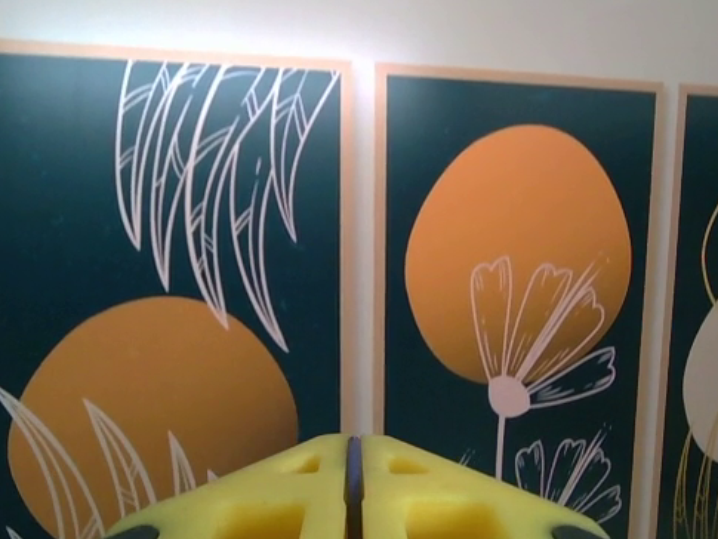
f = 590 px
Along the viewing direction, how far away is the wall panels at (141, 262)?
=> 46.5 cm
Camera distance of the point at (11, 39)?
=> 41.0 cm
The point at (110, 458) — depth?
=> 48.0 cm
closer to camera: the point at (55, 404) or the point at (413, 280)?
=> the point at (55, 404)
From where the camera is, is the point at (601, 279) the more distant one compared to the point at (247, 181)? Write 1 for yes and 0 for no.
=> 1
